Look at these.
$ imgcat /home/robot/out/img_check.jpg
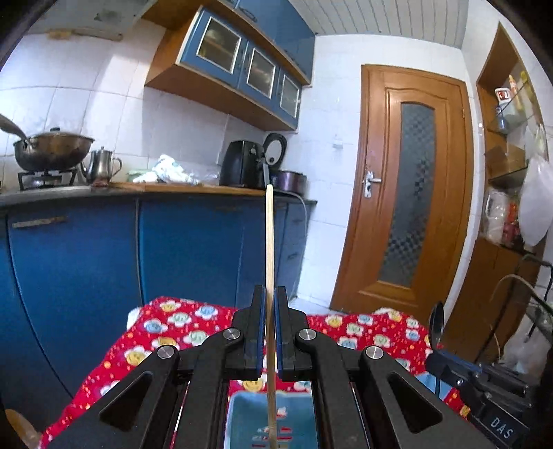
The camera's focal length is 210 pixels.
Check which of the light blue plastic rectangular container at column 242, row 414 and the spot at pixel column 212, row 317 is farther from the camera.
the spot at pixel column 212, row 317
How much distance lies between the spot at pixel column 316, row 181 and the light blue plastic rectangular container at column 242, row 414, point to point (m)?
1.526 metres
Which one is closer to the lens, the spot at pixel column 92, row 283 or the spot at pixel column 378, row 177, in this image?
the spot at pixel column 92, row 283
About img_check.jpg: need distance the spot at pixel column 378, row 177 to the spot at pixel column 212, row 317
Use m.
1.325 metres
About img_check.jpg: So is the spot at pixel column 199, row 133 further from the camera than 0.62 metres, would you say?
yes
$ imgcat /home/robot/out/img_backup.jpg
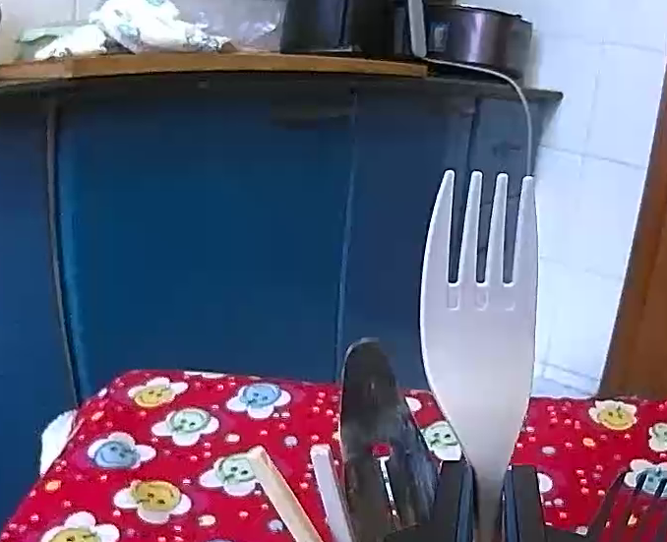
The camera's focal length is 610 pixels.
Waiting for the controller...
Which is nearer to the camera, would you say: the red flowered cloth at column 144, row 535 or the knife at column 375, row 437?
the knife
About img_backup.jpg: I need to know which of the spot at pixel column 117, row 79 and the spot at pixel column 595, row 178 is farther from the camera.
the spot at pixel column 595, row 178
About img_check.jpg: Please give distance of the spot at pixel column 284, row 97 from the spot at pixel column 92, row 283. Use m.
1.483 metres
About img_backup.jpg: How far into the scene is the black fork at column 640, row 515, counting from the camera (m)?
0.273 metres
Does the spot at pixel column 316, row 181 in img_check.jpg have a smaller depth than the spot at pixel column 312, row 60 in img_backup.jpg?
no
